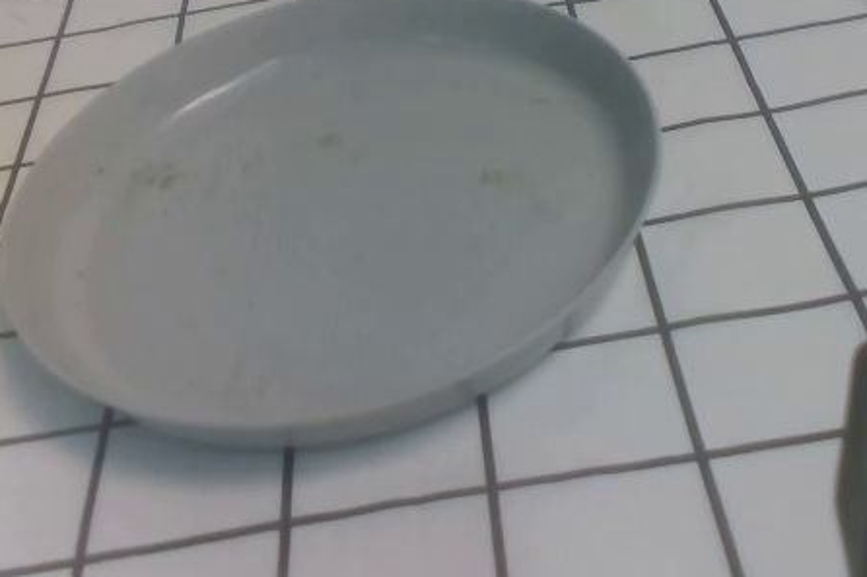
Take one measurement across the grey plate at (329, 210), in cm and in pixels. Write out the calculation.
Actual span ~ 18.8 cm
Opposite edges: (2, 307), (659, 132)
Apparent span = sqrt((659 - 2)**2 + (307 - 132)**2) = 680 px
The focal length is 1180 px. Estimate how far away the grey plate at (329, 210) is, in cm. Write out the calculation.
Distance = focal length * actual span / apparent span = 1180 * 18.8 / 680 = 32.6 cm
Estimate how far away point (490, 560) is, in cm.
25.9
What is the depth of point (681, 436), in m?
0.277
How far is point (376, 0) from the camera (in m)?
0.420
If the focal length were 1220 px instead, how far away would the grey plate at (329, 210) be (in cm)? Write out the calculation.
Distance = focal length * actual span / apparent span = 1220 * 18.8 / 680 = 33.7 cm
